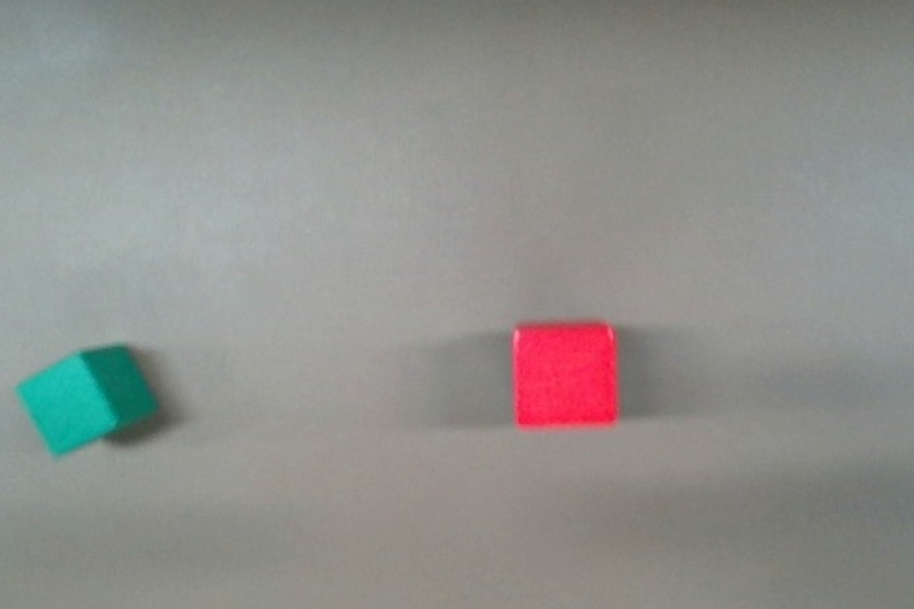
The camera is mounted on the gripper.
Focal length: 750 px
To shift the view from the red block seen at <565, 365> toward the blue block seen at <93, 394>, should the camera pan left or right?
Left
Which way would a fan aimed from the red block seen at <565, 365> at the blue block seen at <93, 394> push the air, left or right as seen by the camera?
Left
